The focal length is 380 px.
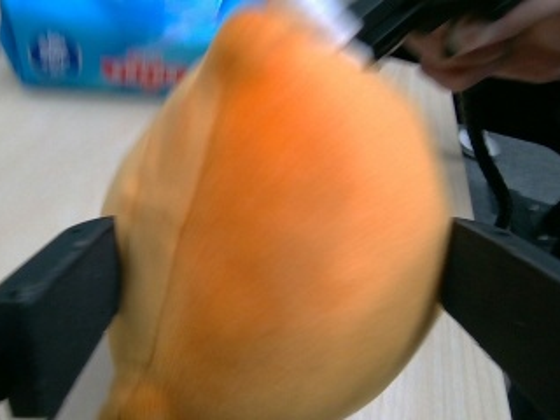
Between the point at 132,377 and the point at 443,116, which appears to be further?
the point at 443,116

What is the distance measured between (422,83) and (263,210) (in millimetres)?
378

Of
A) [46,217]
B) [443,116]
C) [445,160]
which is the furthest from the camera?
[443,116]

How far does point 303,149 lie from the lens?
72 millimetres

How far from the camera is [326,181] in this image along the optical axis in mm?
73

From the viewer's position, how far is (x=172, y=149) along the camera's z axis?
80 mm

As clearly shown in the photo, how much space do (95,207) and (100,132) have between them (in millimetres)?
72

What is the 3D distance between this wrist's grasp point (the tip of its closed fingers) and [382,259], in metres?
0.04

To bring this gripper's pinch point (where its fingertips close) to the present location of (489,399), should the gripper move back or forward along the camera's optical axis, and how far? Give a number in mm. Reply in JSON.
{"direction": "forward", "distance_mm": 60}

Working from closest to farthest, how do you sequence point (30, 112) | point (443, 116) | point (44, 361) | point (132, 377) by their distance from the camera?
point (44, 361), point (132, 377), point (30, 112), point (443, 116)

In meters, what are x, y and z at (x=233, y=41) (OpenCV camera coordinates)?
(-0.009, -0.034, 0.076)

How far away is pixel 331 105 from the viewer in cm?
7.5

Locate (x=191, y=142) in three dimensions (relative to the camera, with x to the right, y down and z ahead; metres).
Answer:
(-0.018, -0.014, 0.076)

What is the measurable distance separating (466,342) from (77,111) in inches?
11.11

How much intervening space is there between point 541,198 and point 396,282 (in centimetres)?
157.7

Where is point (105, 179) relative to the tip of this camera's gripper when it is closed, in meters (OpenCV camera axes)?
(-0.105, -0.026, 0.109)

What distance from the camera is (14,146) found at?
227 mm

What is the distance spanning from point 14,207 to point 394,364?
8.11 inches

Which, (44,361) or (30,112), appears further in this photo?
(30,112)

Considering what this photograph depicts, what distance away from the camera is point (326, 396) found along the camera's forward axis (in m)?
0.07

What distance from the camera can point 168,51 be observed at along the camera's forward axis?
260 millimetres

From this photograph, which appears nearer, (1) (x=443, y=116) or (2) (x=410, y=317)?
(2) (x=410, y=317)

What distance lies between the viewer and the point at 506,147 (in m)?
1.58

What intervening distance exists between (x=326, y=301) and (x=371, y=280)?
1.0 centimetres

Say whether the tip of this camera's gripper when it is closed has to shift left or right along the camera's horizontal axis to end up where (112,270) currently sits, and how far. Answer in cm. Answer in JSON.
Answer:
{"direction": "left", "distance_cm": 3.8}

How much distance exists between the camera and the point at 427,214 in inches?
3.31

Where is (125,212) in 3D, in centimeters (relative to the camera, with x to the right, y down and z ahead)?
(-3.7, 0.1, 8.8)
